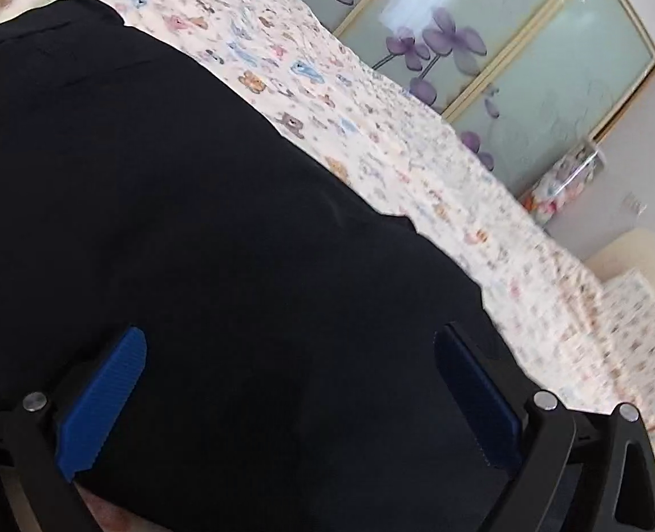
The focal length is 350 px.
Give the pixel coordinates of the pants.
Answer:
[132, 199]

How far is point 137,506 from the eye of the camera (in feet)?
0.261

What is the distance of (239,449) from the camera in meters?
0.106

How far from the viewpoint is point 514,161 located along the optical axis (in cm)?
206.6

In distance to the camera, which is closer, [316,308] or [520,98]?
[316,308]

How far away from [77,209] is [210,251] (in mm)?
56

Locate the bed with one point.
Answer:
[407, 132]

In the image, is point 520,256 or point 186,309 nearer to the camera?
point 186,309

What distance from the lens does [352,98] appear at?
0.562m

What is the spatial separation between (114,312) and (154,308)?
0.015 metres

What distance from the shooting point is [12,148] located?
85 millimetres

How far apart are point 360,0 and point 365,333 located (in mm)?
2182

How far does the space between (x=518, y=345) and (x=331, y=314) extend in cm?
36.7

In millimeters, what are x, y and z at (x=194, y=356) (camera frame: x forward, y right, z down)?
(112, -44, 32)

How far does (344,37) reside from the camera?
1809mm

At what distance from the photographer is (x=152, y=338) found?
104 mm

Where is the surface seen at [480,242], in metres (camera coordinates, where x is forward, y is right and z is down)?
(0.531, 0.248, -0.033)

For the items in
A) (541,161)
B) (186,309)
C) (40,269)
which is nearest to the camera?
(40,269)

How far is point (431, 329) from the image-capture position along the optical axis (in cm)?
19.9
